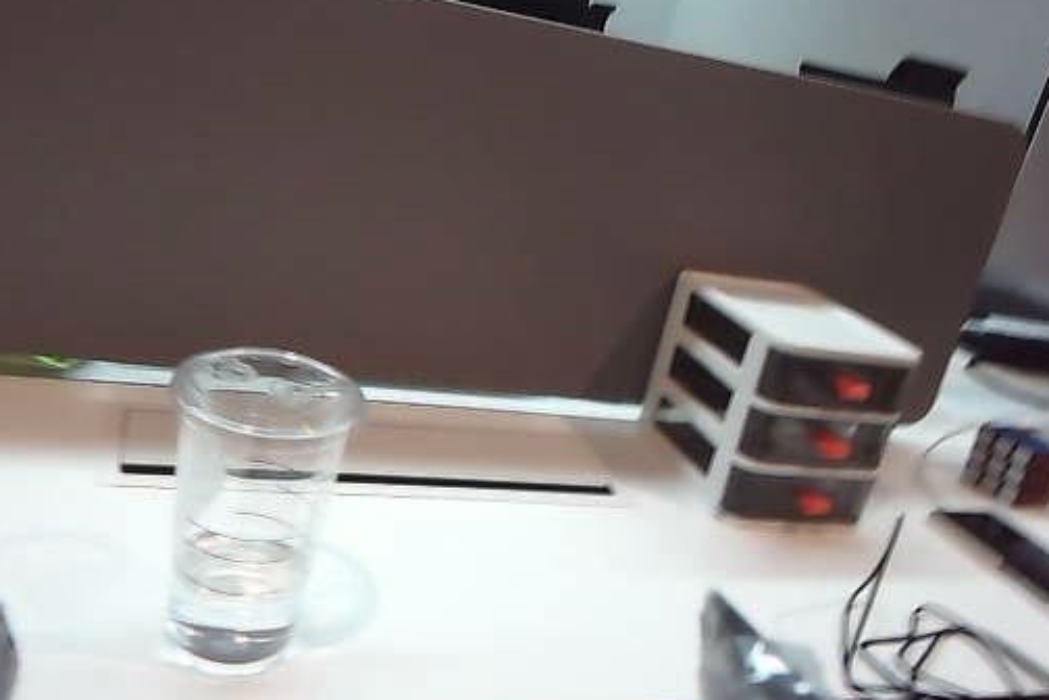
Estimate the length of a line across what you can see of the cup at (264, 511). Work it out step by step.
True span ≈ 15.9 cm
Opposite edges: (262, 664), (268, 349)
Apparent span = √((268 - 262)² + (664 - 349)²) = 315 px
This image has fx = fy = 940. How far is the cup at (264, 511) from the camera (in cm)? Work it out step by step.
Distance = focal length · true span / apparent span = 940 · 15.9 / 315 = 47.4 cm
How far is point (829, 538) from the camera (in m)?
0.75
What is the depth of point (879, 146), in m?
0.84
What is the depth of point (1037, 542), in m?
0.79
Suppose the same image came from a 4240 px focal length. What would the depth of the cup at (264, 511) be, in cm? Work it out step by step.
Distance = focal length · true span / apparent span = 4240 · 15.9 / 315 = 214.0 cm
